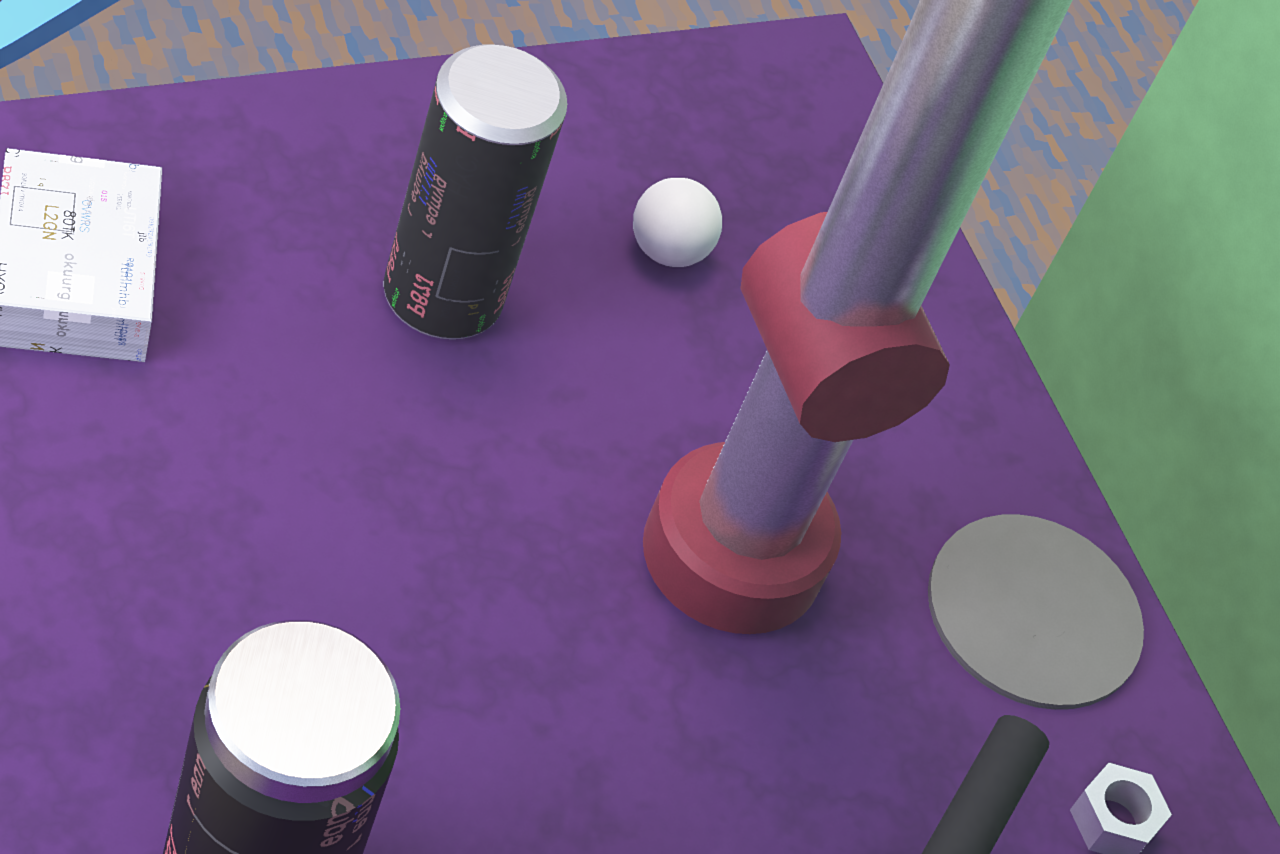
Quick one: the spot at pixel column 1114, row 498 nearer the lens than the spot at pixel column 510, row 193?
no
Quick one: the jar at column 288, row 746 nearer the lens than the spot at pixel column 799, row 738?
yes
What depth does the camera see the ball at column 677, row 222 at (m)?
1.206
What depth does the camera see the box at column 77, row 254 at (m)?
1.122
